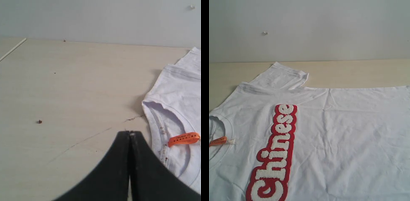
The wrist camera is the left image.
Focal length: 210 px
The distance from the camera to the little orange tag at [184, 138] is 32.6 cm.
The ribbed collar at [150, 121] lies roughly 26.6 cm from the fingertips.
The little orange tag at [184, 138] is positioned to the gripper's right.
